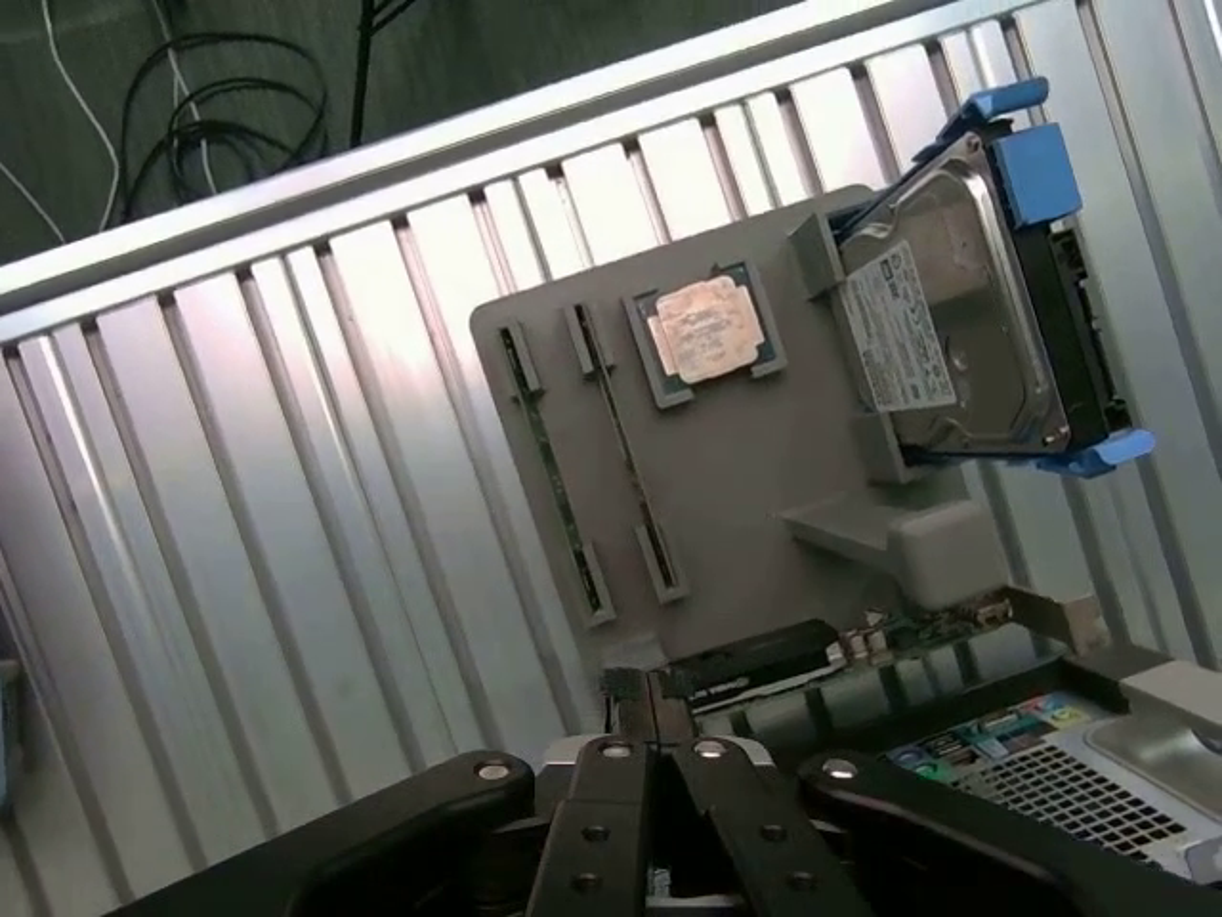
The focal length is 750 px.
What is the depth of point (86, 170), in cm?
118.9
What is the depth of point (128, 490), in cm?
36.6
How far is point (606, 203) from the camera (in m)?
0.368
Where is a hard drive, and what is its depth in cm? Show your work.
Location: (965, 310)
Edges: (924, 165), (1008, 453)
Apparent span = √((1008 − 924)² + (453 − 165)²) = 300 px
Physical span ≈ 10.1 cm
Depth = focal length × physical span / apparent span = 750 × 10.1 / 300 = 25.2 cm
